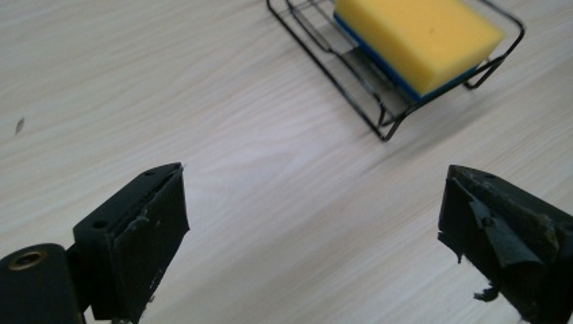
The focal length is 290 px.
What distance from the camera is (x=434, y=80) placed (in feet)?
0.67

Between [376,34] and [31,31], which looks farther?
[31,31]

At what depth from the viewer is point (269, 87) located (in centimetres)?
27.2

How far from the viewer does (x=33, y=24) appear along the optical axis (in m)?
0.30

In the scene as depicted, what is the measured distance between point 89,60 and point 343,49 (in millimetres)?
250

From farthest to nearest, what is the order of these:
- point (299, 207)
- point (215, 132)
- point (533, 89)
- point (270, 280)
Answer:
1. point (533, 89)
2. point (215, 132)
3. point (299, 207)
4. point (270, 280)

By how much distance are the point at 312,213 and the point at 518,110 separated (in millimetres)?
213

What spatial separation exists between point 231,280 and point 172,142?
0.12 meters

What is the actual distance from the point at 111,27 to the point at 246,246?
26.9cm

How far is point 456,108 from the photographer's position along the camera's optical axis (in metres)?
0.26

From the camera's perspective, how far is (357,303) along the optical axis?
0.20 m

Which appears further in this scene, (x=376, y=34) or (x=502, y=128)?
(x=502, y=128)

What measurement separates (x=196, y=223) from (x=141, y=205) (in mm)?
153

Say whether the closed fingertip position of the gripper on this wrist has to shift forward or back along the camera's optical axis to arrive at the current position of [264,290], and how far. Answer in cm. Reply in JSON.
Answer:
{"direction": "forward", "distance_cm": 8.6}

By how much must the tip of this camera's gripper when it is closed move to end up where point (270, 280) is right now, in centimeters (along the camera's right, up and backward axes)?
(-2.0, -7.4, -8.8)

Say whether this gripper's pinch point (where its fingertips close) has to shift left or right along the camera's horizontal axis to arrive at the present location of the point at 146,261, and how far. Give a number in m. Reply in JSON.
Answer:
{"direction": "left", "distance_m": 0.044}

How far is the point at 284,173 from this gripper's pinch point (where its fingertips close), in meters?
0.12

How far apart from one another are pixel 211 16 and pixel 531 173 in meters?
0.33

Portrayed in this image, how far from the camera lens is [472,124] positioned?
10.09 inches

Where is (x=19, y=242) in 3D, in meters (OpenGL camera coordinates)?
(-0.194, -0.058, -0.211)

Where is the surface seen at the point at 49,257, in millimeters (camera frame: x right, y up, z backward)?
(-49, -20, -60)

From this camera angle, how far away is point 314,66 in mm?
283

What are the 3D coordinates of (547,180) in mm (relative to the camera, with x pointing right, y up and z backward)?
(211, -15, -234)

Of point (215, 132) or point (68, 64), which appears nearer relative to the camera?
point (215, 132)

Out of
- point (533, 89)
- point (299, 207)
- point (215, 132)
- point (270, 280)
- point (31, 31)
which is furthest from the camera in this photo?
point (31, 31)

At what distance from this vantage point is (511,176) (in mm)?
236

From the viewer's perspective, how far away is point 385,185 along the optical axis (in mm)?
232
